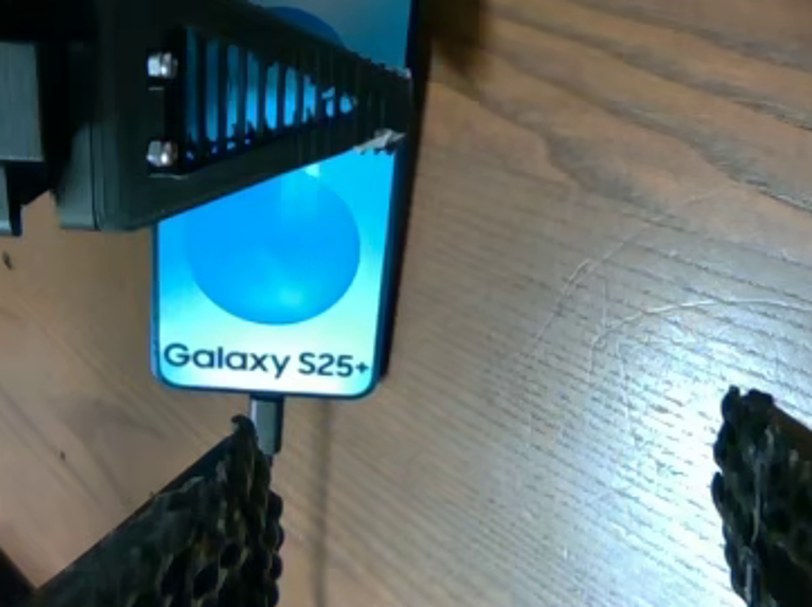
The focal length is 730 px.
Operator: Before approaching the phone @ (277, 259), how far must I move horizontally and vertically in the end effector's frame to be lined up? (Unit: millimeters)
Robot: left: 62 / down: 37
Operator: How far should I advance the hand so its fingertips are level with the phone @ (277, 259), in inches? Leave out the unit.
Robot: 5.1
